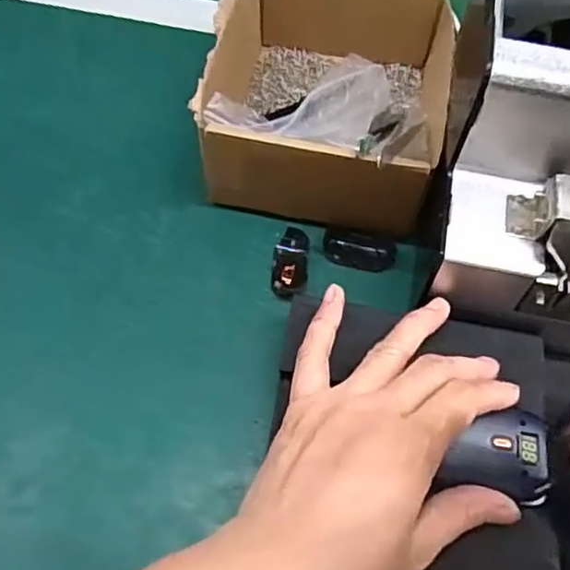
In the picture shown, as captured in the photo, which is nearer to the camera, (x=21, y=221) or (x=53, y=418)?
(x=53, y=418)

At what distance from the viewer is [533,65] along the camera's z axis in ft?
0.919

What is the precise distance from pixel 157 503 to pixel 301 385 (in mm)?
99

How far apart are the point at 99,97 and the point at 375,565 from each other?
0.396m

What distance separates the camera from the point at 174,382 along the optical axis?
0.358 meters

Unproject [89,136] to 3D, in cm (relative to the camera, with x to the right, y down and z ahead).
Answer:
(-14.5, -11.0, 47.1)

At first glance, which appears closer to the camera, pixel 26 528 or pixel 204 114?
pixel 26 528

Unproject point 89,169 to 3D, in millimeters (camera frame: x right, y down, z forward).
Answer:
(-138, -82, 451)

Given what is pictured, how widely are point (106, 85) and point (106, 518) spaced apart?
328 millimetres

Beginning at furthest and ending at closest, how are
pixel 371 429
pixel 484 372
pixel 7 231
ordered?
pixel 7 231 > pixel 484 372 > pixel 371 429

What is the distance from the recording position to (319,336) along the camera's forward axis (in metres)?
0.308

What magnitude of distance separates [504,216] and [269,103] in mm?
207

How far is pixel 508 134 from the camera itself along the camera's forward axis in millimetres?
361

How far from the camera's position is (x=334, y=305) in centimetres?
32.0

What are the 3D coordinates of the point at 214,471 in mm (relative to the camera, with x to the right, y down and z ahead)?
(-36, 97, 335)

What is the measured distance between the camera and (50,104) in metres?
0.488

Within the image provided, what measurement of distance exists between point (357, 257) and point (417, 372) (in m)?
0.121

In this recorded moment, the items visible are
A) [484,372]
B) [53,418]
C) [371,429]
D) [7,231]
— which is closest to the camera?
[371,429]

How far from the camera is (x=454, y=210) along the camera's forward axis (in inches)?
12.73

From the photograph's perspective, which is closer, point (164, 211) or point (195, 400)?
point (195, 400)

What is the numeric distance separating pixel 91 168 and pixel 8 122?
8.2 cm

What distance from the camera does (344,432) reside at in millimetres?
269

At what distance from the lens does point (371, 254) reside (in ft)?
1.305
